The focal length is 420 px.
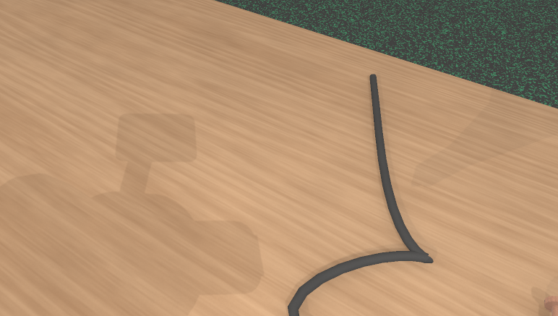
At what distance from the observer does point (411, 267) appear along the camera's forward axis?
0.819ft

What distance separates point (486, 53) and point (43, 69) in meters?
2.003

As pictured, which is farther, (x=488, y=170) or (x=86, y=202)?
(x=488, y=170)

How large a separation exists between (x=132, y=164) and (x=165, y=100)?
0.254 feet

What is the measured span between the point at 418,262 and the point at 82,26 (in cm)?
40.7

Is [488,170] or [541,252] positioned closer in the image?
[541,252]

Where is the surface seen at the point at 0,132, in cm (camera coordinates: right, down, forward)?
(-21.9, -2.0, 32.5)

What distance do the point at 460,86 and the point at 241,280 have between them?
0.884 feet

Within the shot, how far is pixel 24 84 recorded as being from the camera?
37.0 centimetres

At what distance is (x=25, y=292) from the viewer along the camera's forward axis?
234mm

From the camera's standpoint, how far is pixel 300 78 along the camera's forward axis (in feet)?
1.260

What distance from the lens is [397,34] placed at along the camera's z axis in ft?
6.770

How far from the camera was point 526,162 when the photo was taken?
0.313 m

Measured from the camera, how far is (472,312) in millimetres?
231

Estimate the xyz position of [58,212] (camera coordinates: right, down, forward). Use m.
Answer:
(-0.145, 0.036, 0.273)

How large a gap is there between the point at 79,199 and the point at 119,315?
0.306 feet

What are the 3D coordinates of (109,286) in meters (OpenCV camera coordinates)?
(-0.096, 0.073, 0.237)

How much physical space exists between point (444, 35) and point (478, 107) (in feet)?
6.253

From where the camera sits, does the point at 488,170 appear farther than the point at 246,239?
Yes

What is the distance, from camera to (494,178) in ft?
0.988

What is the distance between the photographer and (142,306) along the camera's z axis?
229 mm
